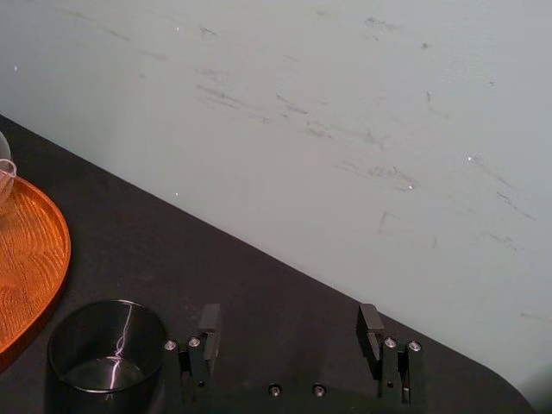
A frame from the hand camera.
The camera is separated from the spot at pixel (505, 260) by thirty-six centimetres.
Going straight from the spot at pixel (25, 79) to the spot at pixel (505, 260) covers sixty-five centimetres.
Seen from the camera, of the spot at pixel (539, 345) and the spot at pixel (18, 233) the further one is the spot at pixel (539, 345).
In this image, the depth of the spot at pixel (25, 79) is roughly forty-seven centimetres.
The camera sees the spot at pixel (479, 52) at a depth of thirty-one centimetres.
